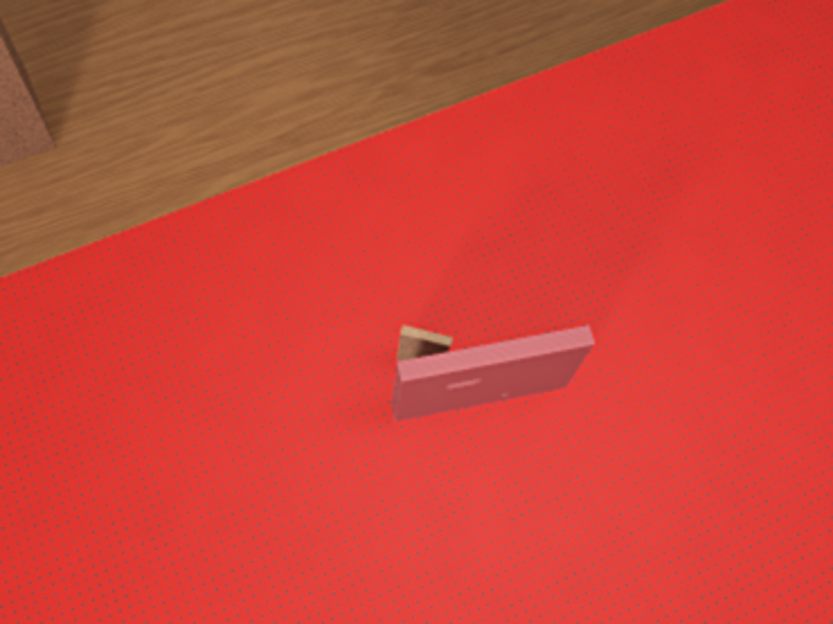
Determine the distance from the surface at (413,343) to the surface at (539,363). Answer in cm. 14.4 centimetres
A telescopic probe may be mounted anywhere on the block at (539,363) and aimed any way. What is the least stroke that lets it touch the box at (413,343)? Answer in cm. 2.7 centimetres
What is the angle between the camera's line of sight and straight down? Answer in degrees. 23 deg
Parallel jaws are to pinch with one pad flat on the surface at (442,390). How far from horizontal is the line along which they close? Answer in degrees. 0 deg
